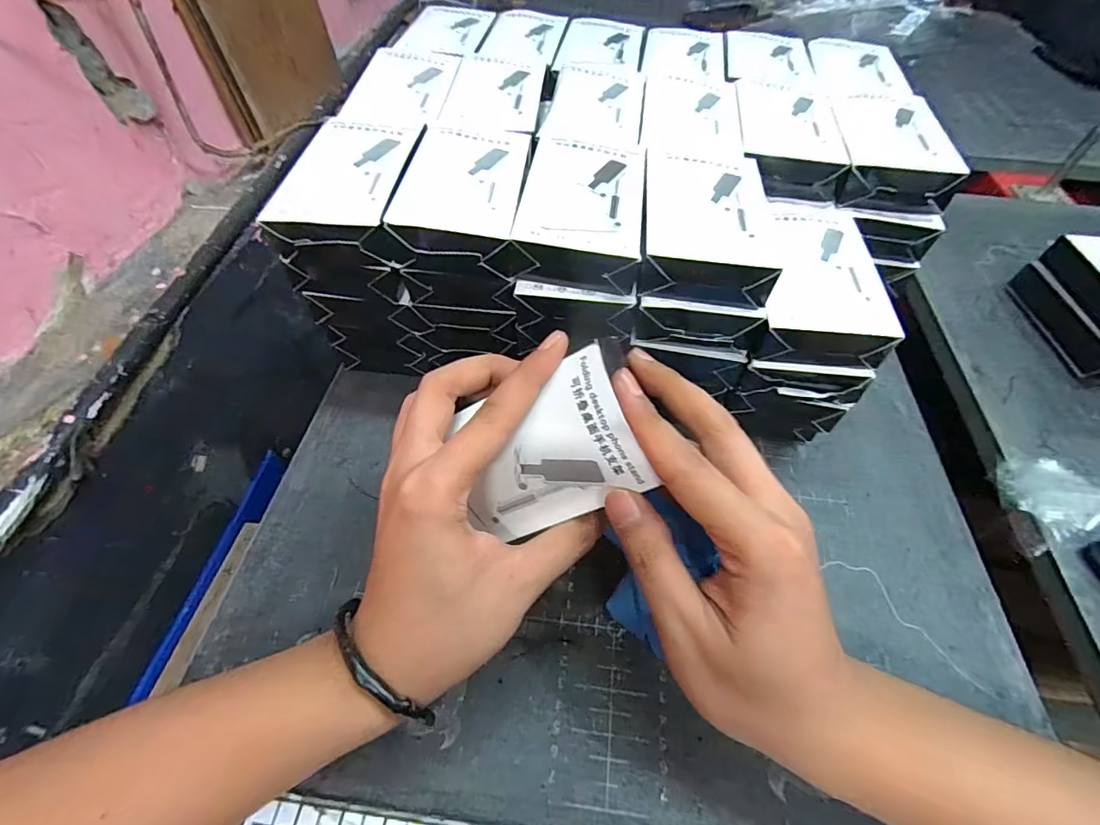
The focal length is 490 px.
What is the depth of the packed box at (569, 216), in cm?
29.4
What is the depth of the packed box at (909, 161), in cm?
34.9
